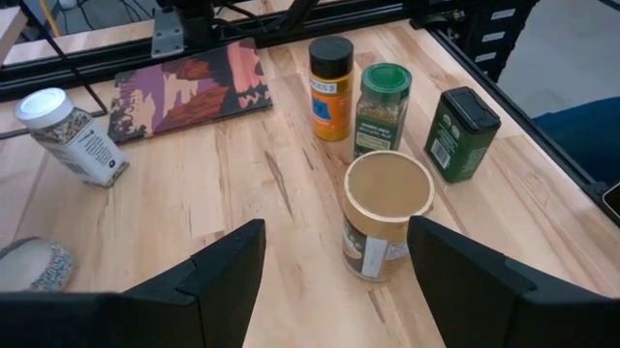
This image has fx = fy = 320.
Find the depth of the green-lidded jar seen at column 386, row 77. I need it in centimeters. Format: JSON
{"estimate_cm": 27.7}
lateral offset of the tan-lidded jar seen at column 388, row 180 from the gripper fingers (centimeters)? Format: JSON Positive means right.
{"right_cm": 4.1}
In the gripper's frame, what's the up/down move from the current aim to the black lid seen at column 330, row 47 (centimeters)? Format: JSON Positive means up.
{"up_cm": 7.0}
